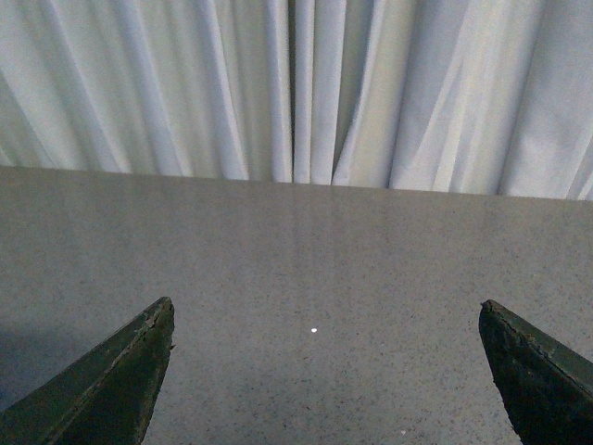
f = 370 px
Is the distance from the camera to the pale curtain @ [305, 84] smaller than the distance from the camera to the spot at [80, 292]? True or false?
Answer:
false
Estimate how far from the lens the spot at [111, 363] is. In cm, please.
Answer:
Seen from the camera, the spot at [111, 363] lies at a depth of 7 cm.
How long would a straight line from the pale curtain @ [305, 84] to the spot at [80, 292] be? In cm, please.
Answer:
In the real scene, the pale curtain @ [305, 84] and the spot at [80, 292] are separated by 43 cm, point to point.
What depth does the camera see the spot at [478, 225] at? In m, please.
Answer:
The camera is separated from the spot at [478, 225] by 0.56 m.
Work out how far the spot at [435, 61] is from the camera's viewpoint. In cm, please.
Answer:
The spot at [435, 61] appears at a camera distance of 51 cm.
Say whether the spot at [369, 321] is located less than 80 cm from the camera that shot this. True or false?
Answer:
true
